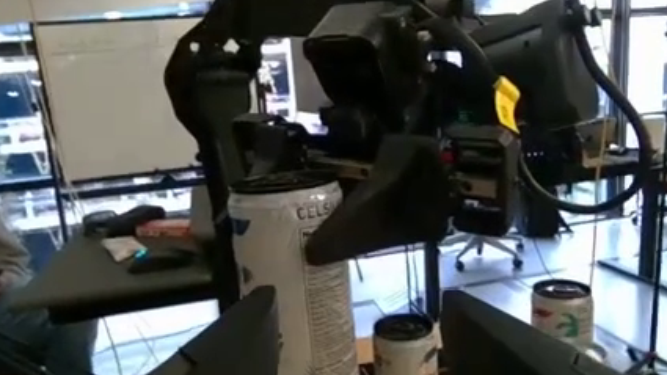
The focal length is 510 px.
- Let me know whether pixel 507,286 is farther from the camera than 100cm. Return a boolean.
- true
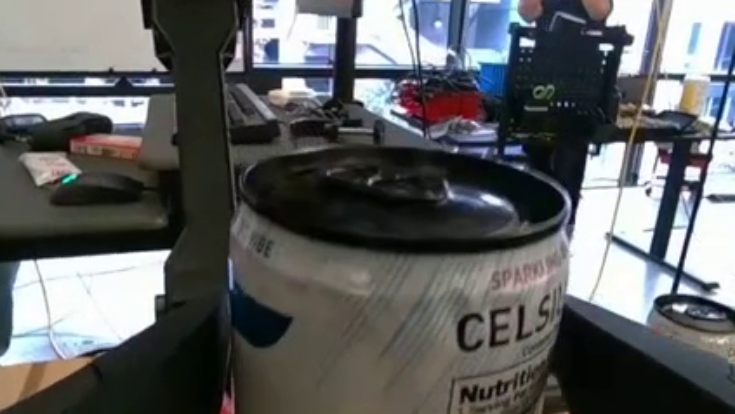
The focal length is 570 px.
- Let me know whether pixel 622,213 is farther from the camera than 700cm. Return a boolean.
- false
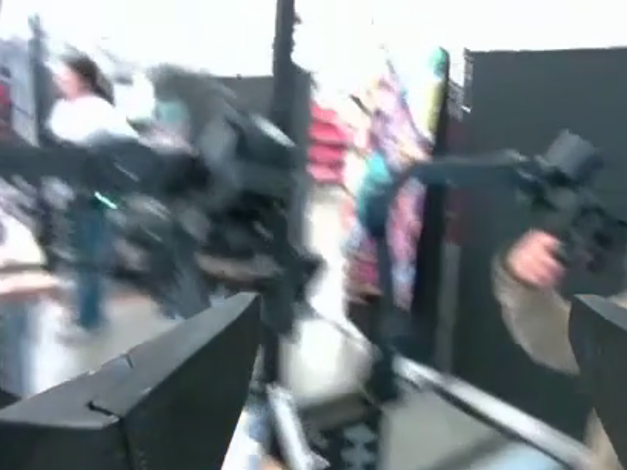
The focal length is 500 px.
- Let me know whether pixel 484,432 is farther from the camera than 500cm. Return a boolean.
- false
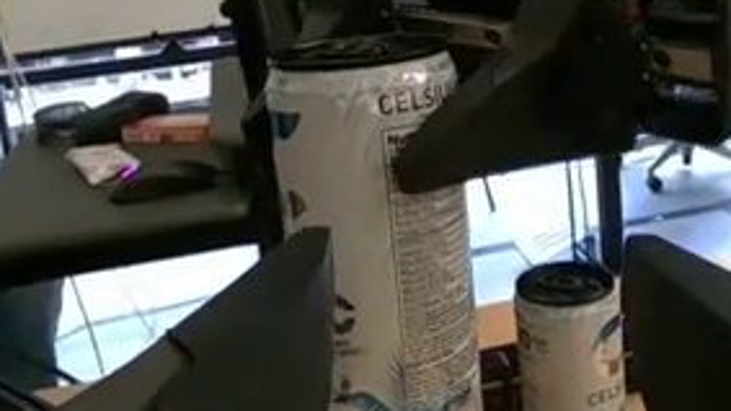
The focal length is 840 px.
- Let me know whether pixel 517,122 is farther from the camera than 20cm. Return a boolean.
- true
